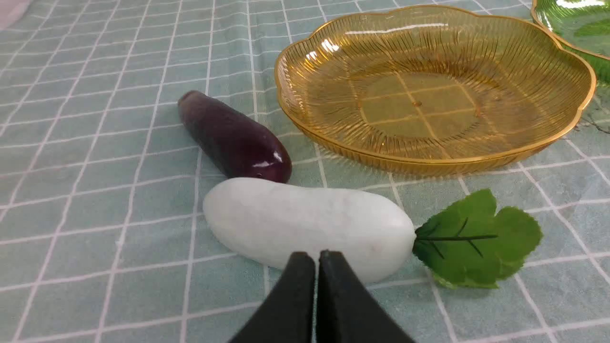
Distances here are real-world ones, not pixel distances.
Euclidean pixel (180,119)–pixel (101,105): 9.2 cm
depth reading for pixel (351,99): 39.8 cm
proximity winner pixel (437,236) vs pixel (150,96): Pixel (437,236)
lens-to-pixel (327,85) distance: 41.3 cm
